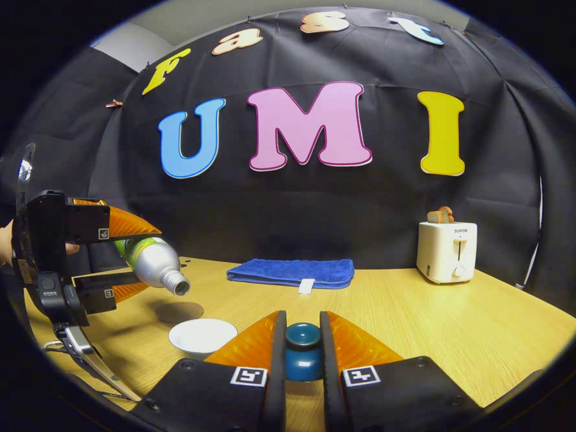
| depth to the spot at [291, 93] | 23.4 inches |
| the lid at [302, 351] z-depth | 3.7 inches |
| depth of the spot at [372, 209] | 23.6 inches |
| larger camera distance the spot at [276, 193] or the spot at [432, 203] | the spot at [276, 193] |
